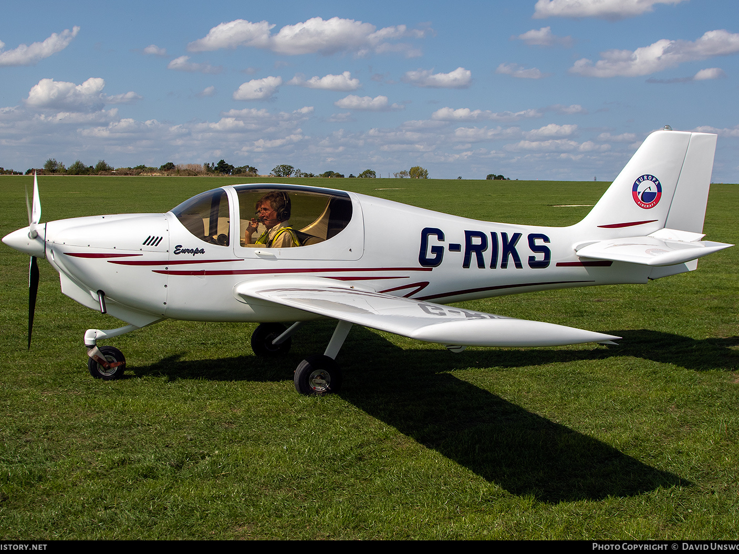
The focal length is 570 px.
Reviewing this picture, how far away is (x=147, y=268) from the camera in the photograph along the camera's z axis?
5.83 metres

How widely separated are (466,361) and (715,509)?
3.54 metres

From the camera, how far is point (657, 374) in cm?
662

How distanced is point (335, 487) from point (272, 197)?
3.29 meters

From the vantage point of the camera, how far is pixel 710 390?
20.0 feet

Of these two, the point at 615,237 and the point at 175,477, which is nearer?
the point at 175,477

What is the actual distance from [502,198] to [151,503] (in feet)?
149

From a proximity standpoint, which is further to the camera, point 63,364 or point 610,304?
point 610,304

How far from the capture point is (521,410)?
5615 millimetres

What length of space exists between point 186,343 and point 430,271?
3.46 meters

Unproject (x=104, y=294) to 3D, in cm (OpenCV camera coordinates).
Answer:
(-272, 18, 590)

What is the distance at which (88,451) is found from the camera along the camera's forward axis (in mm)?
4489

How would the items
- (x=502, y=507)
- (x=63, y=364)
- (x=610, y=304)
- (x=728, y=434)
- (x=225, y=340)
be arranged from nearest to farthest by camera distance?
(x=502, y=507)
(x=728, y=434)
(x=63, y=364)
(x=225, y=340)
(x=610, y=304)

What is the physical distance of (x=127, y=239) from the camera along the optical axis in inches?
229

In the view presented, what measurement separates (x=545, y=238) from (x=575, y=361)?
5.18 ft

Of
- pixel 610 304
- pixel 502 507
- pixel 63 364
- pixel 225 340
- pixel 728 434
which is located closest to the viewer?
pixel 502 507

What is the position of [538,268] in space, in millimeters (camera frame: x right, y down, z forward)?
(2075, -104, 7065)

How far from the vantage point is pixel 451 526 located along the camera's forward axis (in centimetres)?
364

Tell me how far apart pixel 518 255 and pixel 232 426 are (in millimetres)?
3868

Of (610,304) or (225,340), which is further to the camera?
(610,304)

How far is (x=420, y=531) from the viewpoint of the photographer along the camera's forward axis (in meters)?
3.60

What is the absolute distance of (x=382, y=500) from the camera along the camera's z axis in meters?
3.95

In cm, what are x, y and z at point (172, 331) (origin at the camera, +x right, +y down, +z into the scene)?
(-285, 79, 829)
